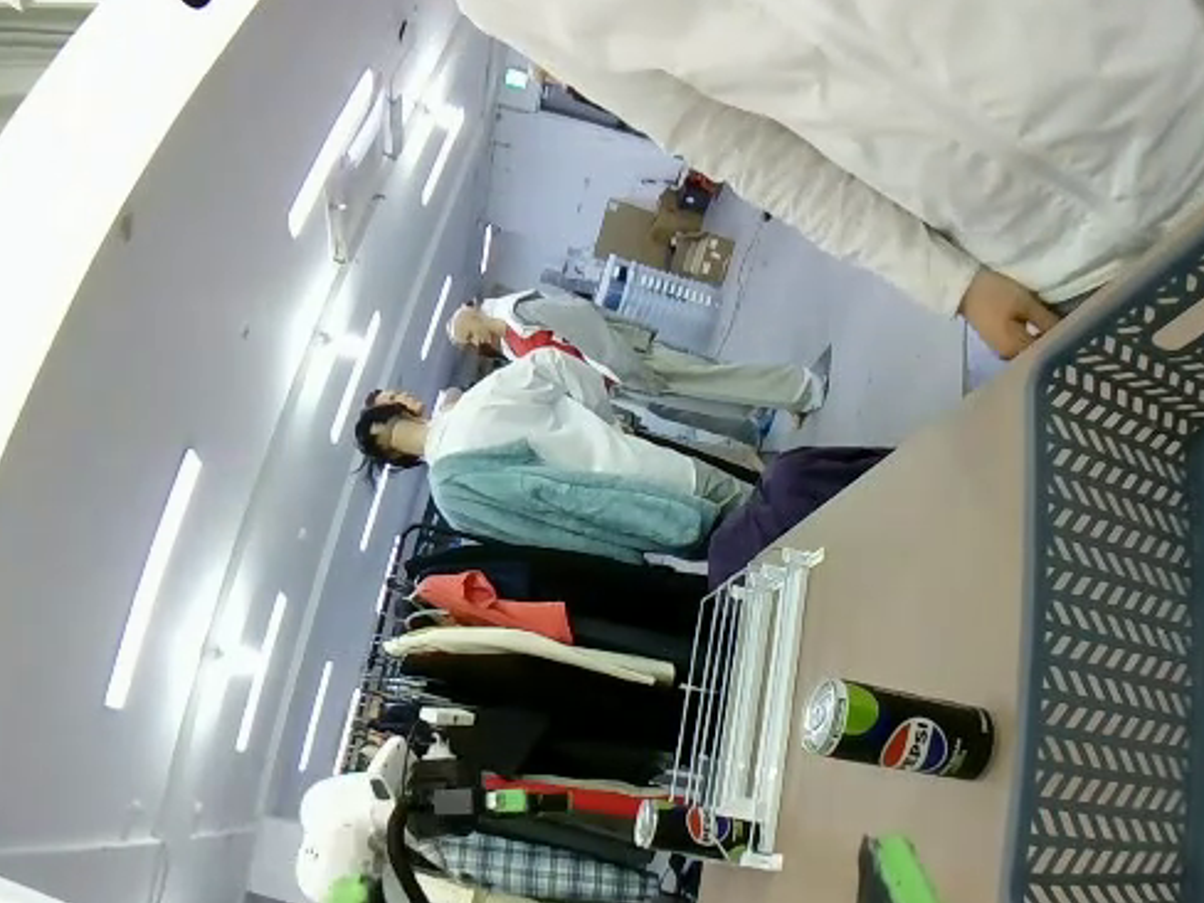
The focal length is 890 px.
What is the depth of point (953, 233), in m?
0.689
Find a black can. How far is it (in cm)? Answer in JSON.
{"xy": [896, 726], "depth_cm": 59.8}
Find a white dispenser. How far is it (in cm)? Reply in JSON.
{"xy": [746, 672], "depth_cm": 116.5}
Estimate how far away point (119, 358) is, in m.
2.706
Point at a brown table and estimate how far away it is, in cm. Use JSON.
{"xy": [941, 573], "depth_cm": 75.4}
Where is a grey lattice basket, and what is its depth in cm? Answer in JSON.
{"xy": [1091, 696], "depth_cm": 42.0}
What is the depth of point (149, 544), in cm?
316.2
